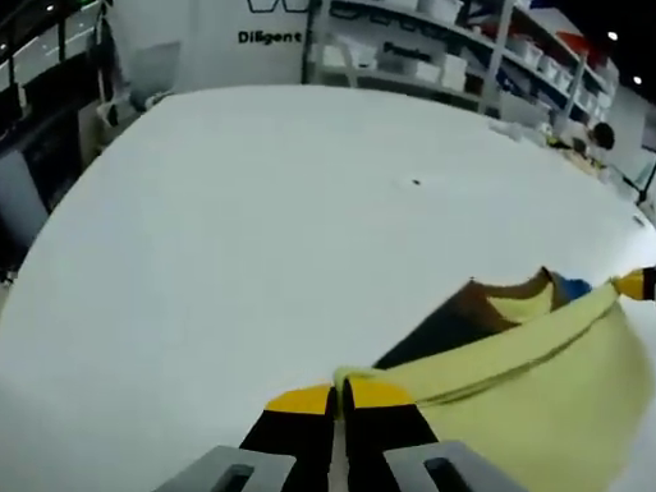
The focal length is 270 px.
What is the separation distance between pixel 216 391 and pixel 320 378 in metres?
0.060

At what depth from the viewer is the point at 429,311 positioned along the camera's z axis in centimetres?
18.2

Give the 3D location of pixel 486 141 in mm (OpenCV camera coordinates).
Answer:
(396, -268, 564)

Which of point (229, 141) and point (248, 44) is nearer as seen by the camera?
point (229, 141)

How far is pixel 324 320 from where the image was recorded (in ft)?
0.557

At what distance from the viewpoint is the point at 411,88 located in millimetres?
2197

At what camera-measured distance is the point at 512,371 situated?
131 mm

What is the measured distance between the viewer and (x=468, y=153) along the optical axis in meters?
0.449

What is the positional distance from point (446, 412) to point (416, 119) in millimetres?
612

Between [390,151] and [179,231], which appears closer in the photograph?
[179,231]

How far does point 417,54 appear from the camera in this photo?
2079 millimetres

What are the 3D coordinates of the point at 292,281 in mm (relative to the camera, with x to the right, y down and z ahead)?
(-25, 25, 190)

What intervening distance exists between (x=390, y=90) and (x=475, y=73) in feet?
3.751

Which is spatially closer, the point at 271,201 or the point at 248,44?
the point at 271,201

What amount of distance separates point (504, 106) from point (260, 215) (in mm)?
1235

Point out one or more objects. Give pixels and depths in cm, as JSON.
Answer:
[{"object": "brown collar", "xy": [509, 290], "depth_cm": 19.8}, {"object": "white table", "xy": [235, 207], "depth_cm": 24.7}, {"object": "yellow garment", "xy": [542, 386], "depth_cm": 12.7}]

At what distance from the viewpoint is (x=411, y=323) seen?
0.173 m

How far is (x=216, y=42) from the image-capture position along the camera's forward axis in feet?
5.368
